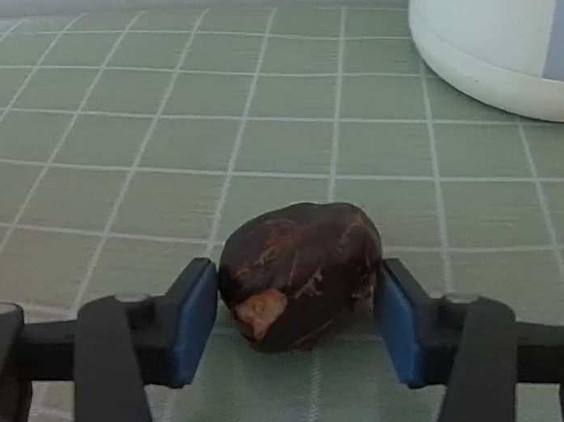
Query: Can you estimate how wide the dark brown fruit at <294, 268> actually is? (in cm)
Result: About 3.7 centimeters
